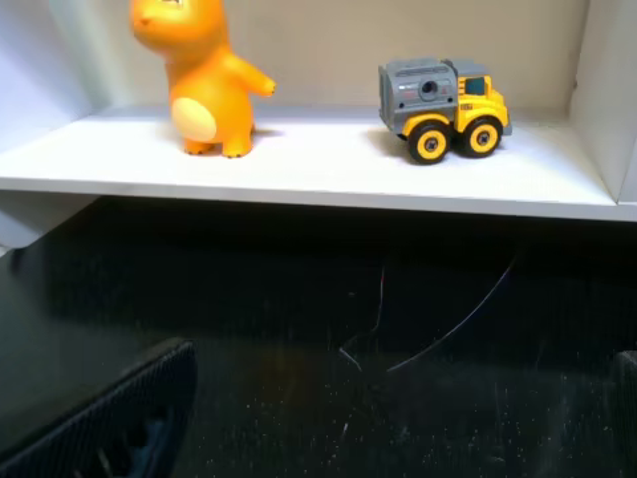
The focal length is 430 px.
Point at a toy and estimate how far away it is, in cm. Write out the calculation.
Pixel: (439, 98)
Opposite edges: (440, 61), (448, 146)
Span in pixels = √((448 - 440)² + (146 - 61)²) = 85 px
Physical span ≈ 6.1 cm
Depth = focal length × physical span / span in pixels = 430 × 6.1 / 85 = 30.9 cm
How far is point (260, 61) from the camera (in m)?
0.460
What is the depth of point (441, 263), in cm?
37.8
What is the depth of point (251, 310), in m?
0.340
